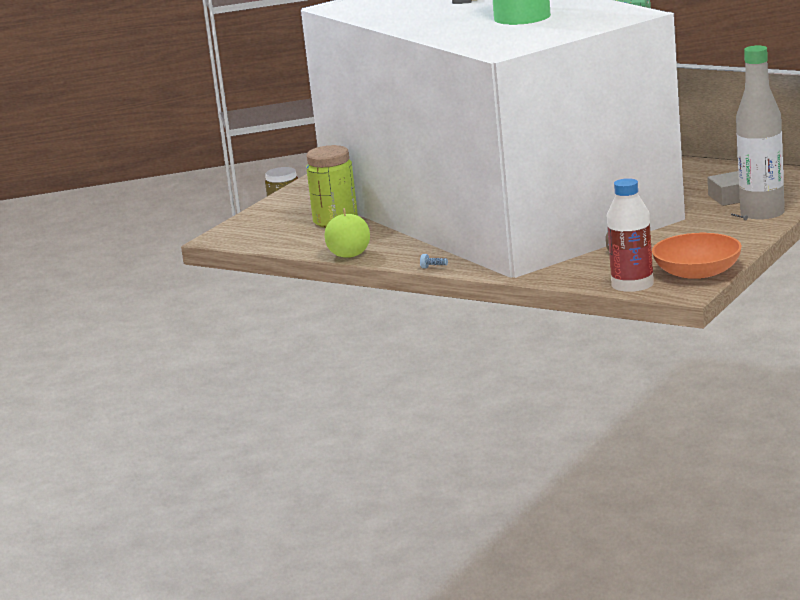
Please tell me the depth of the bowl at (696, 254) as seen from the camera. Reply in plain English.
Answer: Estimated at 9.0 ft.
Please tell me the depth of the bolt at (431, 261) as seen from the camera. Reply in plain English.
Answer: Estimated at 9.3 ft.
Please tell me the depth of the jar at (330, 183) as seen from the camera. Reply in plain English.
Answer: Estimated at 9.8 ft.
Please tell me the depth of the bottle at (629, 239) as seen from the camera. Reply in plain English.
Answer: Estimated at 8.7 ft.
